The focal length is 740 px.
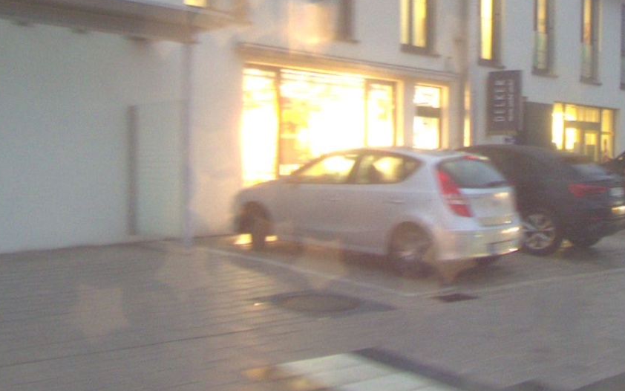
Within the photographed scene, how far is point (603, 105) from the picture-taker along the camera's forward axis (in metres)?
20.9

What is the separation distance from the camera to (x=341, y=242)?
30.2 feet

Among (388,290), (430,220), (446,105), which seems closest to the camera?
(388,290)

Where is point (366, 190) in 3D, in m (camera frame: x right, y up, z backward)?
(0.65, 0.05, -8.86)

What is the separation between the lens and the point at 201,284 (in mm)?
7542

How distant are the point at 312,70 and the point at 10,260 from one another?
21.1 feet

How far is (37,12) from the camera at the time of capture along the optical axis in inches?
327

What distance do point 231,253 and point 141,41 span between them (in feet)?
11.3

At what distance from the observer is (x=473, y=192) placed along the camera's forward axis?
8232mm

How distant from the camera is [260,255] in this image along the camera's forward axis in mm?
9472

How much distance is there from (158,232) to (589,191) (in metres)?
6.25

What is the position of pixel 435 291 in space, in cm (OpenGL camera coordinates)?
(128, -95, -762)

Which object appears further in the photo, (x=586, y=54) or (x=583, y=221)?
(x=586, y=54)

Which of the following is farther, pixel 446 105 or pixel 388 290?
pixel 446 105

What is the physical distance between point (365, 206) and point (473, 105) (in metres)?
7.50

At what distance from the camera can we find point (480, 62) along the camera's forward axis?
16527 millimetres

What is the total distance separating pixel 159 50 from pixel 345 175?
367 cm

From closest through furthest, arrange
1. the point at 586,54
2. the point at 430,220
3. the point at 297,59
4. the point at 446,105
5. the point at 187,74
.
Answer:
the point at 430,220 < the point at 187,74 < the point at 297,59 < the point at 446,105 < the point at 586,54

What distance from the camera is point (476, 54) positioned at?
16.4 meters

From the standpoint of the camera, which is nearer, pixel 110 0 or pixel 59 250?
pixel 110 0

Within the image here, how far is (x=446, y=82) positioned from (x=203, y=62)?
6.19 meters

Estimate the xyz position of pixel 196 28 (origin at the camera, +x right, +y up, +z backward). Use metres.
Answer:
(-1.52, 2.10, -9.73)

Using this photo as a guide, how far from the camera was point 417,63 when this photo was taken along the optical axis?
15043 mm
